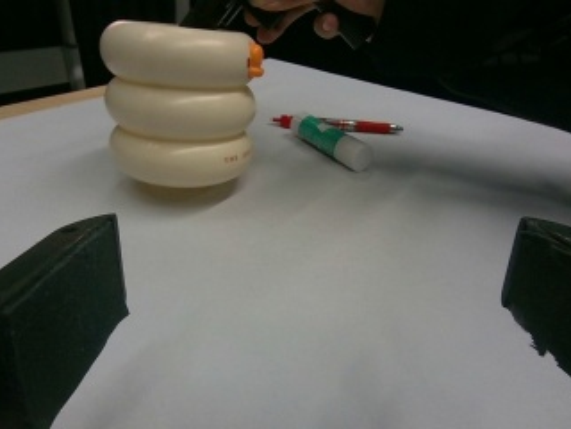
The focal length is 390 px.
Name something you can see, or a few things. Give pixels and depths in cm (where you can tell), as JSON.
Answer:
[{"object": "cup", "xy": [179, 102], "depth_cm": 23.3}, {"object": "red pen", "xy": [357, 127]}, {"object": "glue stick", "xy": [331, 140], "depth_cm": 36.2}]

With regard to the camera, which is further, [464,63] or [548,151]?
[548,151]

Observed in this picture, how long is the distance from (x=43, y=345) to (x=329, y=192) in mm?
271

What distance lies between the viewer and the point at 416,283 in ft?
0.779

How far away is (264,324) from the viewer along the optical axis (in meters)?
0.199

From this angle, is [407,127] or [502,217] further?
[407,127]

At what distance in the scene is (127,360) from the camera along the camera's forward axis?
0.174 meters

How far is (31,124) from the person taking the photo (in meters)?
0.375

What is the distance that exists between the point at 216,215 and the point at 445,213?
17.9 cm

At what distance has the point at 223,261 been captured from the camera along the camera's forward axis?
0.773 ft

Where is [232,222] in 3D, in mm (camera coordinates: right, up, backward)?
(-37, -6, -271)

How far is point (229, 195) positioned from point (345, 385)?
171 mm

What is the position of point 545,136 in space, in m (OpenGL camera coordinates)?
(0.325, 0.097, -0.490)

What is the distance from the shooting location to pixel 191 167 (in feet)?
0.811

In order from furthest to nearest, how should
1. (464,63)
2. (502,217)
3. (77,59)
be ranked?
(77,59) > (502,217) > (464,63)

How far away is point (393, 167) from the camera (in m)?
0.374

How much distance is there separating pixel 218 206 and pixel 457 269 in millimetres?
170

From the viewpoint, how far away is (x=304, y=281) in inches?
9.01
